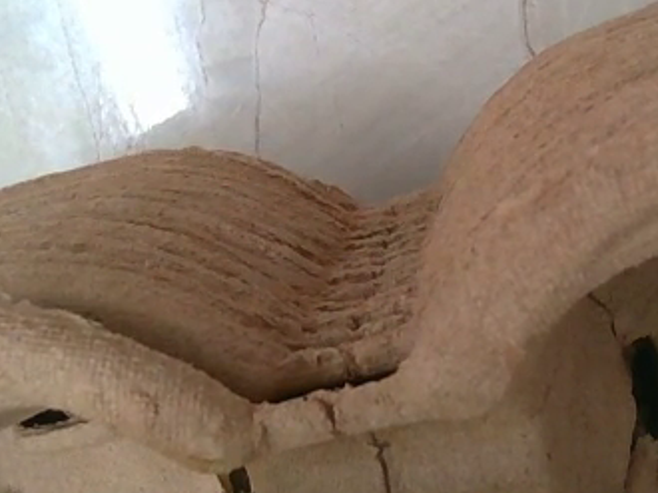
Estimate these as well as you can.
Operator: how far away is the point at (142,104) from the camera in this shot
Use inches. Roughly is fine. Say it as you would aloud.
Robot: seven inches
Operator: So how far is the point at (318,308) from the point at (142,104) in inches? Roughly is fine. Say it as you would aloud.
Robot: four inches
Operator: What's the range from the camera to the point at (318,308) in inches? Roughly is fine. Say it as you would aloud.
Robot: three inches
